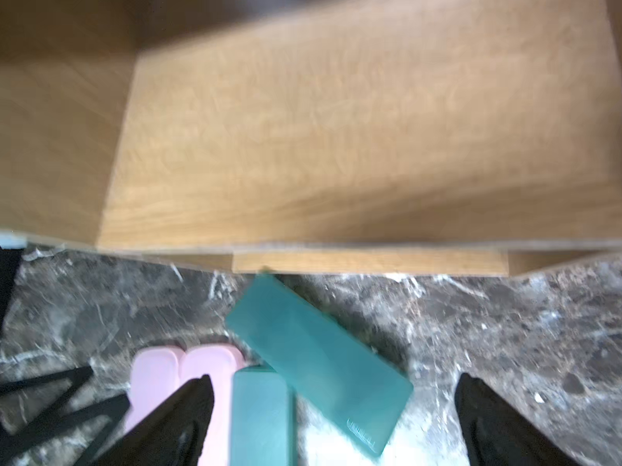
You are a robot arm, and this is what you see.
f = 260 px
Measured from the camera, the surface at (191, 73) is 20.0 centimetres away.
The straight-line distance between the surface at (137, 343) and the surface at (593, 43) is 52.9 centimetres.
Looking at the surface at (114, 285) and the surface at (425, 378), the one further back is the surface at (114, 285).
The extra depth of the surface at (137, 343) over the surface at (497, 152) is 28.4 centimetres.
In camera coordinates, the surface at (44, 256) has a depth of 51.9 centimetres.
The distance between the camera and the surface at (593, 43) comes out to 11.0 centimetres.
